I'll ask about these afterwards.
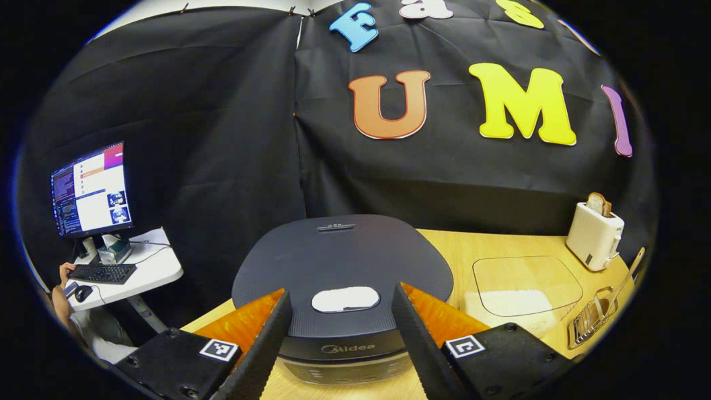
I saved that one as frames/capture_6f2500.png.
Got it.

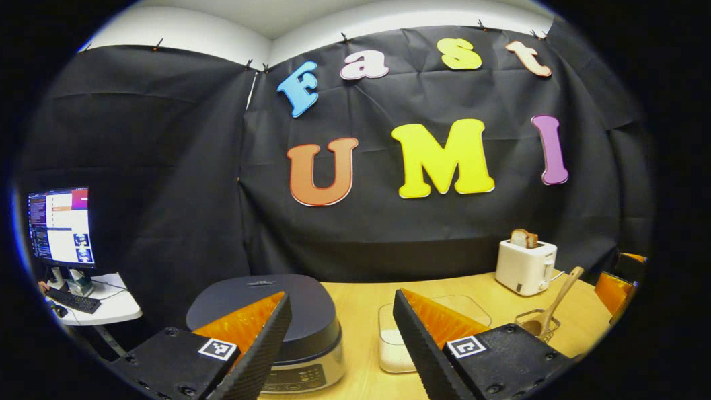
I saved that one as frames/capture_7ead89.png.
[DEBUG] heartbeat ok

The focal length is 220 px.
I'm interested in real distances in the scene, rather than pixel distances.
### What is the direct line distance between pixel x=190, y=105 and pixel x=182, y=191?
46 centimeters.

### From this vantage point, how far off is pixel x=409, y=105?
68 centimeters.

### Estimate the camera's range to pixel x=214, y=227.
78 centimeters.

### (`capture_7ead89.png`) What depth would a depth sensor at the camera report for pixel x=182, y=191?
67 centimeters.

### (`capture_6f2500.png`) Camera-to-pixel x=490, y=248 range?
49 centimeters.

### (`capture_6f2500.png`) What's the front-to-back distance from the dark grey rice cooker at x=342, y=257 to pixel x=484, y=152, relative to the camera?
32 centimeters.

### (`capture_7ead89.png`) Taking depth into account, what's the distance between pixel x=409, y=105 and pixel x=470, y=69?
32 centimeters.

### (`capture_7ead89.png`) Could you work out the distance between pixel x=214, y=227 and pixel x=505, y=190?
113 centimeters.

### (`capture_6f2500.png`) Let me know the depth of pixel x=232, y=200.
74 centimeters.

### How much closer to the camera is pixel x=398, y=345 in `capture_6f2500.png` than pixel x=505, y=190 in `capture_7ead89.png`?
43 centimeters.

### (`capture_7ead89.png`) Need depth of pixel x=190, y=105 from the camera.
67 centimeters.

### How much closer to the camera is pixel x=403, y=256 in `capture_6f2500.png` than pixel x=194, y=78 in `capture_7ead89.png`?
45 centimeters.

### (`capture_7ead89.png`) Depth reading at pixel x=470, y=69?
58 centimeters.

